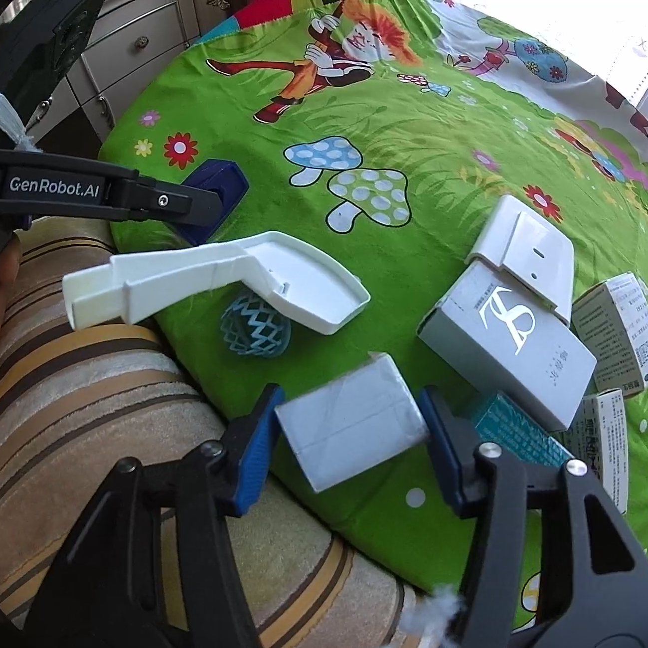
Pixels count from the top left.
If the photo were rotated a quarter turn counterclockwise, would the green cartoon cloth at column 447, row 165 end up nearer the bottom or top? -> Top.
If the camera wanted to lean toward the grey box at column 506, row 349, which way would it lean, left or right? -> Right.
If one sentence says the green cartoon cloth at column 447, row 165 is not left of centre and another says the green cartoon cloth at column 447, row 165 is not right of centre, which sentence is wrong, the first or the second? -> The second.
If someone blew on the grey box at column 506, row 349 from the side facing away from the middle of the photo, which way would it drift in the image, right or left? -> Left.
